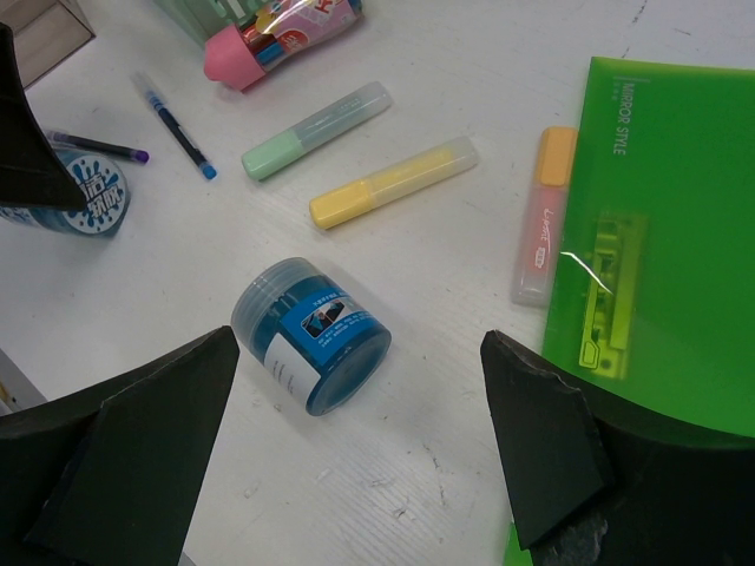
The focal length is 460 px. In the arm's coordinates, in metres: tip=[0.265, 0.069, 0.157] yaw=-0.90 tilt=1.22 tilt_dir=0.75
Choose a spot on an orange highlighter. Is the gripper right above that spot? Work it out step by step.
Orange highlighter: at (544, 223)
Spot straight below the gripper: (419, 390)
Error right in the picture ≈ 0.081 m
Error up in the picture ≈ 0.095 m
Picture right, in the arm's axes = (cos(yaw), sin(yaw)) = (cos(-0.90), sin(-0.90)) = (0.622, -0.783)
Picture up, in the arm's axes = (-sin(yaw), cos(yaw)) = (0.783, 0.622)
Move = error right * picture right + error up * picture up = 0.081 * (0.622, -0.783) + 0.095 * (0.783, 0.622) = (0.125, -0.004) m
New position = tip + move = (0.265, 0.069) + (0.125, -0.004) = (0.390, 0.065) m
Distance to move = sqrt(0.125^2 + (-0.004)^2) = 0.125 m
Lined up (within 0.02 m)? 0.125 >= 0.02, so no
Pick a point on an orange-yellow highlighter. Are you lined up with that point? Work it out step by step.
Orange-yellow highlighter: at (452, 158)
Spot straight below the gripper: (419, 390)
Error right in the picture ≈ 0.028 m
Error up in the picture ≈ 0.148 m
Picture right, in the arm's axes = (cos(yaw), sin(yaw)) = (cos(-0.90), sin(-0.90)) = (0.622, -0.783)
Picture up, in the arm's axes = (-sin(yaw), cos(yaw)) = (0.783, 0.622)
Move = error right * picture right + error up * picture up = 0.028 * (0.622, -0.783) + 0.148 * (0.783, 0.622) = (0.133, 0.070) m
New position = tip + move = (0.265, 0.069) + (0.133, 0.070) = (0.398, 0.139) m
Distance to move = sqrt(0.133^2 + 0.070^2) = 0.150 m
Lined up (within 0.02 m)? 0.150 >= 0.02, so no
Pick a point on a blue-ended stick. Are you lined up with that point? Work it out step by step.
Blue-ended stick: at (139, 79)
Spot straight below the gripper: (419, 390)
Error right in the picture ≈ -0.246 m
Error up in the picture ≈ 0.280 m
Picture right, in the arm's axes = (cos(yaw), sin(yaw)) = (cos(-0.90), sin(-0.90)) = (0.622, -0.783)
Picture up, in the arm's axes = (-sin(yaw), cos(yaw)) = (0.783, 0.622)
Move = error right * picture right + error up * picture up = -0.246 * (0.622, -0.783) + 0.280 * (0.783, 0.622) = (0.066, 0.367) m
New position = tip + move = (0.265, 0.069) + (0.066, 0.367) = (0.331, 0.436) m
Distance to move = sqrt(0.066^2 + 0.367^2) = 0.373 m
Lined up (within 0.02 m)? 0.373 >= 0.02, so no
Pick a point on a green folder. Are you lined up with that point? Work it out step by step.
Green folder: at (651, 317)
Spot straight below the gripper: (419, 390)
Error right in the picture ≈ 0.134 m
Error up in the picture ≈ 0.035 m
Picture right, in the arm's axes = (cos(yaw), sin(yaw)) = (cos(-0.90), sin(-0.90)) = (0.622, -0.783)
Picture up, in the arm's axes = (-sin(yaw), cos(yaw)) = (0.783, 0.622)
Move = error right * picture right + error up * picture up = 0.134 * (0.622, -0.783) + 0.035 * (0.783, 0.622) = (0.111, -0.083) m
New position = tip + move = (0.265, 0.069) + (0.111, -0.083) = (0.376, -0.014) m
Distance to move = sqrt(0.111^2 + (-0.083)^2) = 0.139 m
Lined up (within 0.02 m)? 0.139 >= 0.02, so no
